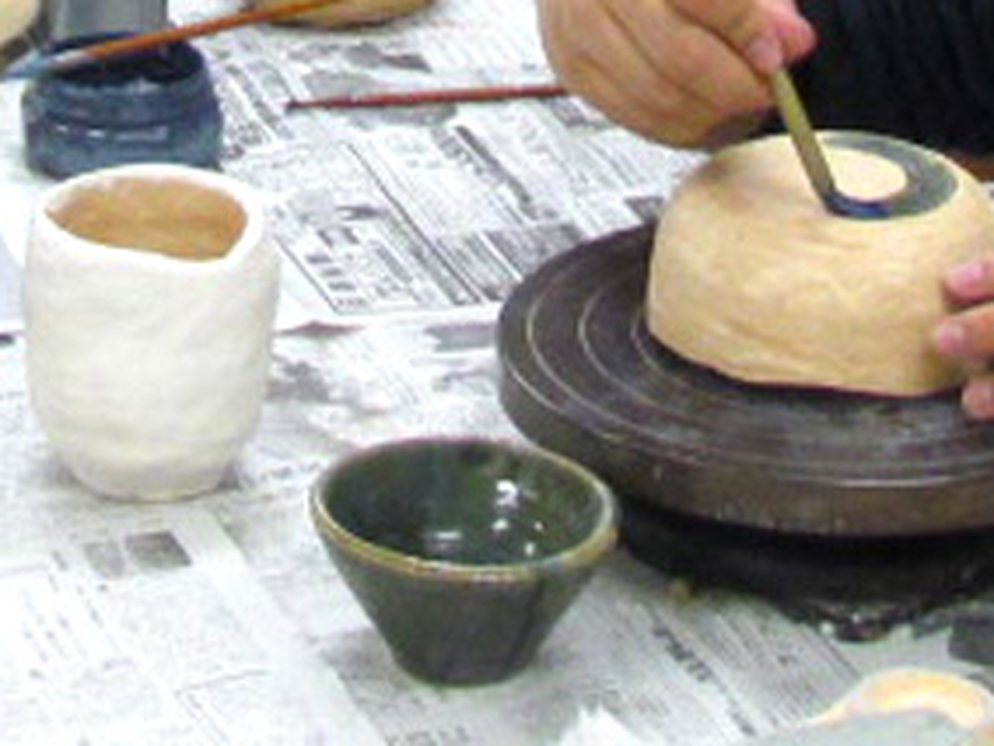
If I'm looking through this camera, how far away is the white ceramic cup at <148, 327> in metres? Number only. 1.51
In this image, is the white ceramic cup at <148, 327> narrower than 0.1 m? Yes
